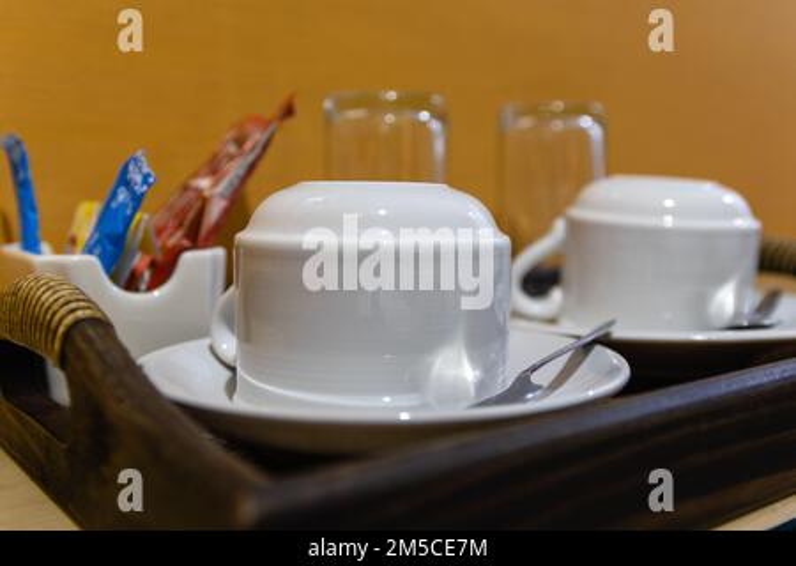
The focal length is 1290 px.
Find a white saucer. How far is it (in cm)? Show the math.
Position in the image: (374, 425)
Edges: (168, 397), (625, 382)
Span in the image = √((625 − 168)² + (397 − 382)²) = 457 px
True span ≈ 13.3 cm
Depth = focal length × true span ÷ span in the image = 1290 × 13.3 ÷ 457 = 37.5 cm
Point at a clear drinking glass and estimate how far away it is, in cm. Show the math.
Position in the image: (545, 161)
Edges: (513, 248), (572, 103)
Span in the image = √((572 − 513)² + (248 − 103)²) = 157 px
True span ≈ 8.6 cm
Depth = focal length × true span ÷ span in the image = 1290 × 8.6 ÷ 157 = 70.7 cm
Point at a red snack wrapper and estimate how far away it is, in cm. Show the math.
Position in the image: (207, 197)
Edges: (135, 289), (290, 96)
Span in the image = √((290 − 135)² + (289 − 96)²) = 248 px
True span ≈ 9.9 cm
Depth = focal length × true span ÷ span in the image = 1290 × 9.9 ÷ 248 = 51.5 cm
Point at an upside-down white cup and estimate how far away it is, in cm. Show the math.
Position in the image: (367, 296)
Edges: (218, 306), (508, 289)
Span in the image = √((508 − 218)² + (306 − 289)²) = 290 px
True span ≈ 9.0 cm
Depth = focal length × true span ÷ span in the image = 1290 × 9.0 ÷ 290 = 40.0 cm
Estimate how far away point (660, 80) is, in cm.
76.4
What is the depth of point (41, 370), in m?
0.47
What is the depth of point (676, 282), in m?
0.54
